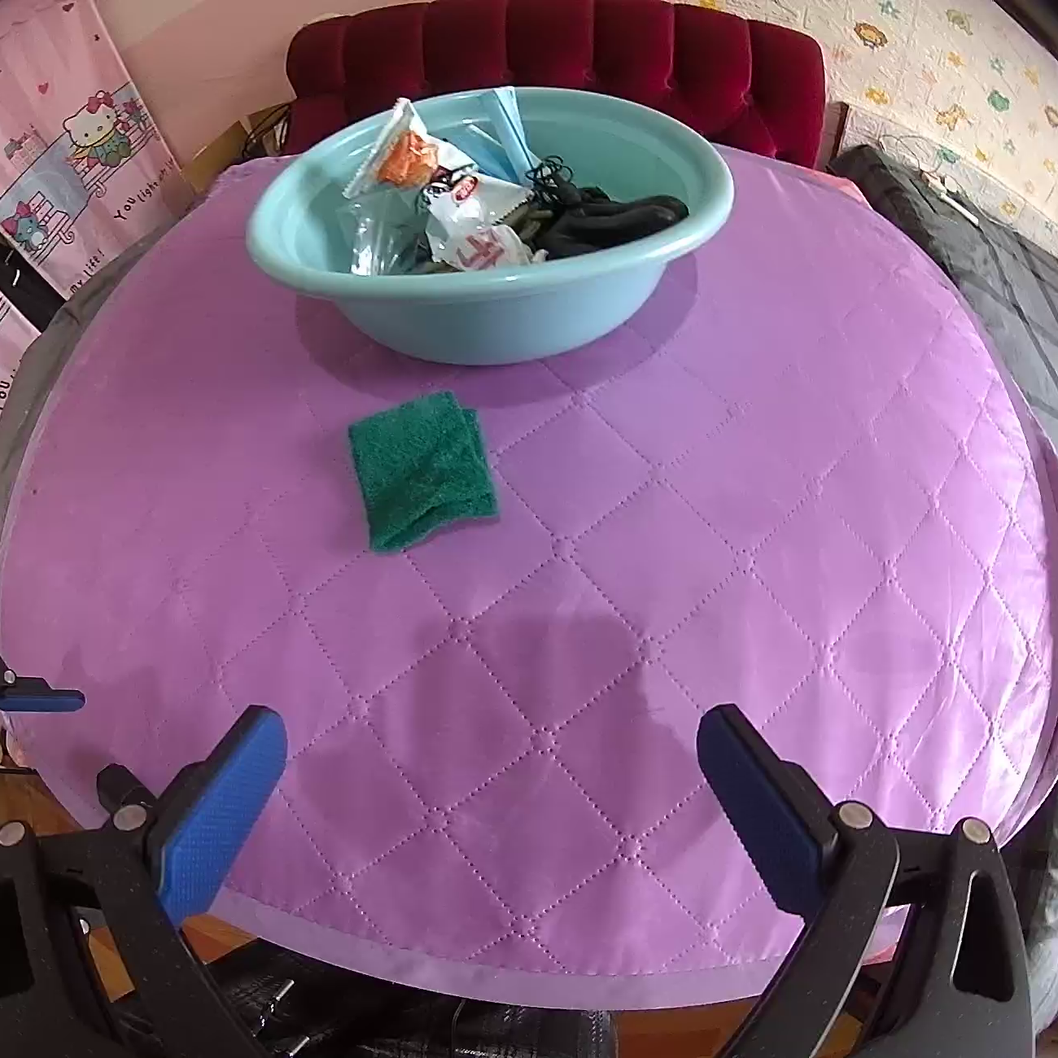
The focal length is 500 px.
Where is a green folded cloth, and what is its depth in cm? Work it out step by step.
Location: (420, 473)
Edges: (359, 487), (486, 455)
Size in the image = sqrt((486 - 359)^2 + (487 - 455)^2) = 131 px
Real size ≈ 6.5 cm
Distance = focal length * real size / size in the image = 500 * 6.5 / 131 = 24.8 cm
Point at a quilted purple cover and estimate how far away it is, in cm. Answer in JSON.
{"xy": [668, 570], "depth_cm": 21.5}
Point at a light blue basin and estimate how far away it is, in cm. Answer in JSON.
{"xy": [489, 318], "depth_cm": 20.1}
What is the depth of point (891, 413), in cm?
22.0
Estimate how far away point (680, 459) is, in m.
0.231
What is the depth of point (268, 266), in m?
0.185
